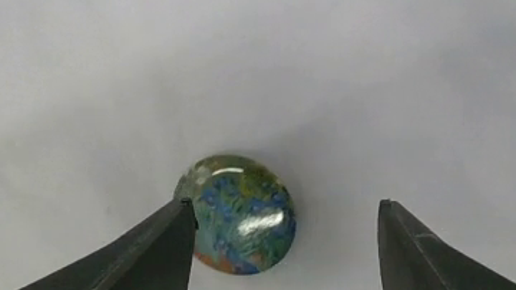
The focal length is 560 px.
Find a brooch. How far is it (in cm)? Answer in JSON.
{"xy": [235, 213], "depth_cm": 18.8}
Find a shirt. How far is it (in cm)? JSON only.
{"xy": [419, 9], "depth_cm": 17.2}
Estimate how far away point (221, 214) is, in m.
0.19
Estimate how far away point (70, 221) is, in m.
0.20
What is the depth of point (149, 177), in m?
0.19
